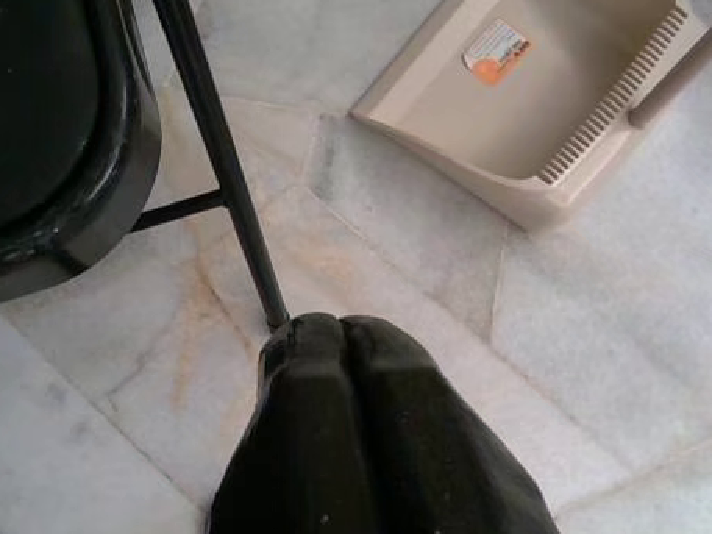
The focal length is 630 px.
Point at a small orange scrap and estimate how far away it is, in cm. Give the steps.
Pixel: (497, 50)
Opposite edges: (475, 74), (514, 30)
Size in the image = sqrt((514 - 475)**2 + (74 - 30)**2) = 59 px
True size ~ 6.1 cm
Distance from the camera = focal length * true size / size in the image = 630 * 6.1 / 59 = 65.1 cm
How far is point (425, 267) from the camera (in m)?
0.632
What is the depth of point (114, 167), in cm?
23.2
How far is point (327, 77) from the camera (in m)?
0.665
